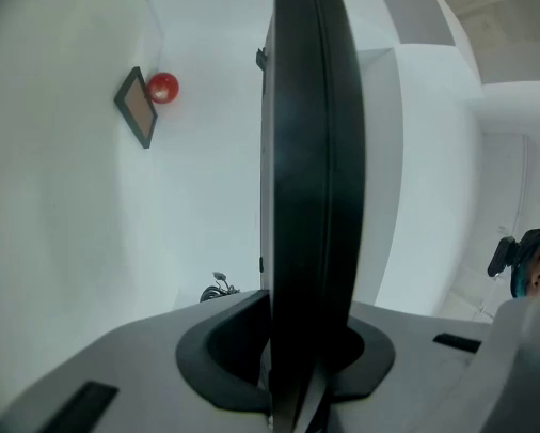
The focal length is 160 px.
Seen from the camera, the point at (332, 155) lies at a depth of 5.5 cm.
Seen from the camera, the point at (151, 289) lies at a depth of 41.9 cm.
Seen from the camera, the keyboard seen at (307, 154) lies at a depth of 5.7 cm.
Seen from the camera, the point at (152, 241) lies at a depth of 42.7 cm.
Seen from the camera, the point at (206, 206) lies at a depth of 47.0 cm.
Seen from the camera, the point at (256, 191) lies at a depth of 49.6 cm.
